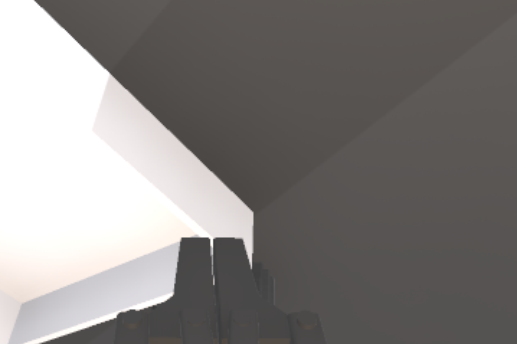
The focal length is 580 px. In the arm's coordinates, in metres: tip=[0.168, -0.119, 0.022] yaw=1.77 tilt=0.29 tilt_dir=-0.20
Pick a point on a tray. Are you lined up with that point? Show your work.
Tray: at (3, 170)
Where the gripper would land: (218, 165)
Error right in the image ≈ -0.075 m
Error up in the image ≈ -0.008 m
Image right, in the arm's axes = (cos(yaw), sin(yaw)) = (cos(1.77), sin(1.77)) = (-0.198, 0.980)
Image up, in the arm's axes = (-sin(yaw), cos(yaw)) = (-0.980, -0.198)
Move = error right × image right + error up × image up = -0.075 × (-0.198, 0.980) + (-0.008) × (-0.980, -0.198) = (0.023, -0.072) m
Target = tip + move = (0.168, -0.119) + (0.023, -0.072) = (0.191, -0.191) m
Distance to move = √(0.023² + (-0.072)²) = 0.076 m
Lined up (within 0.02 m)? 0.076 ≥ 0.02, so no
